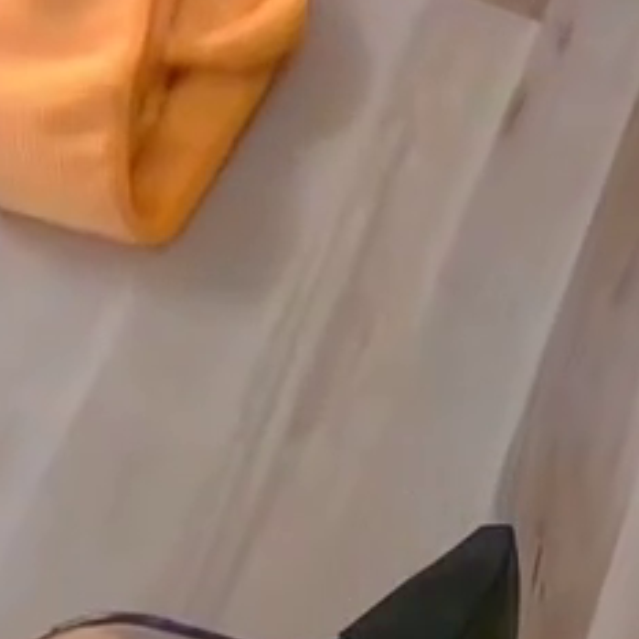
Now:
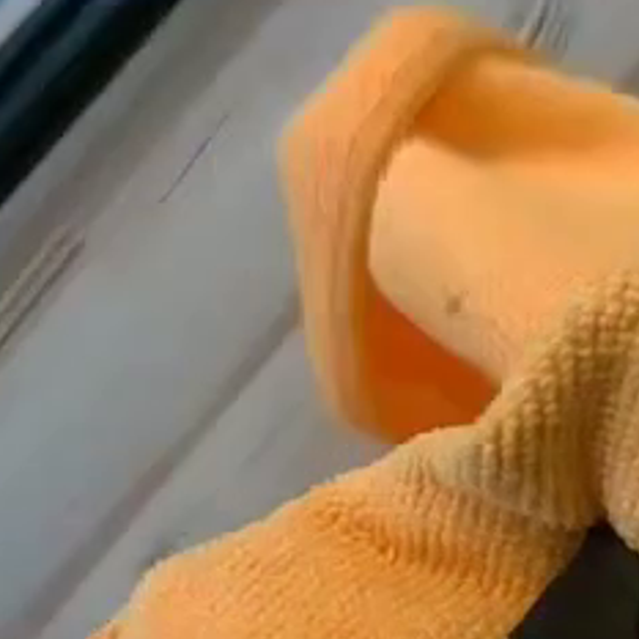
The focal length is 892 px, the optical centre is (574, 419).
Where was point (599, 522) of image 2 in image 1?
moved
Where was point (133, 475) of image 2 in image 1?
out of view
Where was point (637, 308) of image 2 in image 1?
out of view
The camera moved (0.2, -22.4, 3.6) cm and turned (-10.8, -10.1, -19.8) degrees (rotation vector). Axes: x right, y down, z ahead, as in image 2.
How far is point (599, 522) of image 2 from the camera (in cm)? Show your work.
In image 1: it moved, so can't triangulate
Depth ≈ 10.2 cm
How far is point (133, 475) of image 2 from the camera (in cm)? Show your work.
In image 1: out of view, so can't triangulate
Depth ≈ 26.6 cm
